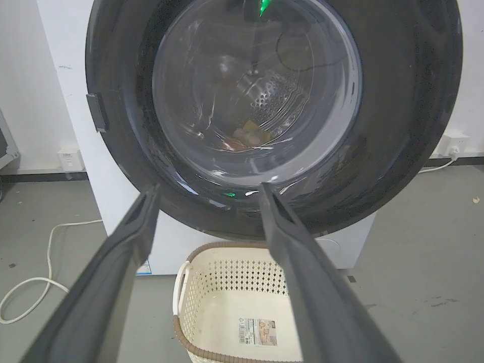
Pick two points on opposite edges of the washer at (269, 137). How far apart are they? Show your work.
Physical span ~ 58.6 cm
Edges: (77, 137), (439, 137)
Span in pixels = 439 - 77 = 362 px
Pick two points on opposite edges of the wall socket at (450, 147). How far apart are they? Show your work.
Physical span ~ 11.9 cm
Edges: (446, 156), (459, 131)
Span in pixels = sqrt((459 - 446)**2 + (156 - 131)**2) = 28 px
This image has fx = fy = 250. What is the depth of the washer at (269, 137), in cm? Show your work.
Depth = focal length * physical span / span in pixels = 250 * 58.6 / 362 = 40.5 cm
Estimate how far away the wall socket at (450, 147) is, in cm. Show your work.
Depth = focal length * physical span / span in pixels = 250 * 11.9 / 28 = 106.2 cm
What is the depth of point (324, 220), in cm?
44.9
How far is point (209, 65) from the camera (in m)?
0.418
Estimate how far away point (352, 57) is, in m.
0.368
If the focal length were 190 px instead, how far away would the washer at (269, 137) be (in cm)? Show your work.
Depth = focal length * physical span / span in pixels = 190 * 58.6 / 362 = 30.8 cm
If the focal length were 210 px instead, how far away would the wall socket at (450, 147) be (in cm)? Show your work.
Depth = focal length * physical span / span in pixels = 210 * 11.9 / 28 = 89.2 cm
